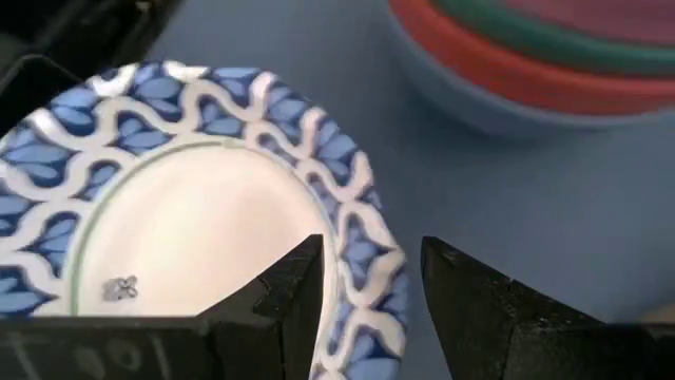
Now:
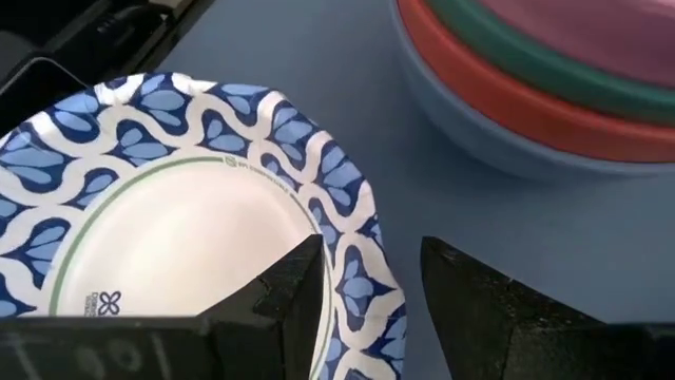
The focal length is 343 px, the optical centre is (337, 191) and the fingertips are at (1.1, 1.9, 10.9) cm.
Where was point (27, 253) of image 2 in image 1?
[42, 246]
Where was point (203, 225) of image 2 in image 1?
[209, 209]
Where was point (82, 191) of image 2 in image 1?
[87, 183]
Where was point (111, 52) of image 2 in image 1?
[101, 43]
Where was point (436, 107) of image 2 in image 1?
[429, 82]
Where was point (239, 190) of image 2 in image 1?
[240, 172]
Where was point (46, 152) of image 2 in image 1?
[50, 147]
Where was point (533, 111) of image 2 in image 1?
[527, 79]
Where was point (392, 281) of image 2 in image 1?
[392, 241]
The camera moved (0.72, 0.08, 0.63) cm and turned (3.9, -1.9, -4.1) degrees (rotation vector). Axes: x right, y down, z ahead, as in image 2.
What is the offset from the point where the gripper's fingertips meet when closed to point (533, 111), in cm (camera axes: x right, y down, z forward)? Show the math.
In image 1: (527, 79)
Lens distortion: small
Without the rotation = (527, 79) rotated by (-3.9, 1.9, 4.1) degrees = (545, 117)
Disparity in x = 545 - 533 = 12 px
Pixels from centre = 545 - 337 = 208 px
Depth = (focal length * move right - pixels from centre * move ahead) / disparity = (343 * 0.72 - 208 * 0.63) / 12 = (246.96 - 131.04) / 12 = 115.92 / 12 = 9.7 cm
Right of the camera = (x - centre x) * depth / focal length = (533 - 337) * 9.7 / 343 = 5.5 cm
Down from the camera = (y - centre y) * depth / focal length = (111 - 191) * 9.7 / 343 = -2.3 cm
From the fingertips = (right, down, depth) - fingertips = (5.5, -2.3, 9.7) - (1.1, 1.9, 10.9) = (4.4, -4.2, -1.2) cm
Between the fingers? no
